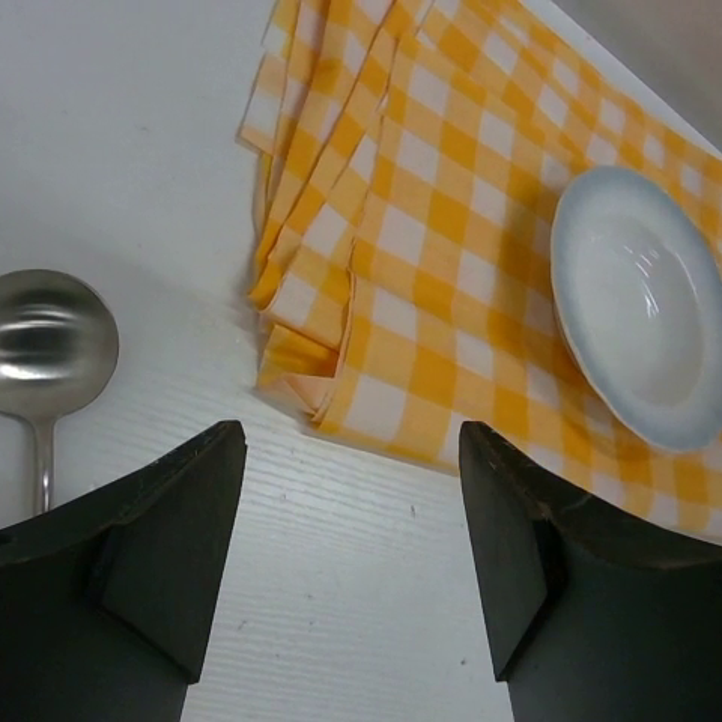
<question>To move the white plate at x=644, y=312 toward the middle of the image, do I slide it left or right?
[a] right
[b] left</question>
<answer>[b] left</answer>
<question>Suppose I mirror this picture across its horizontal axis. Would the white plate at x=644, y=312 then appear on the right or left?
[a] right
[b] left</question>
<answer>[a] right</answer>
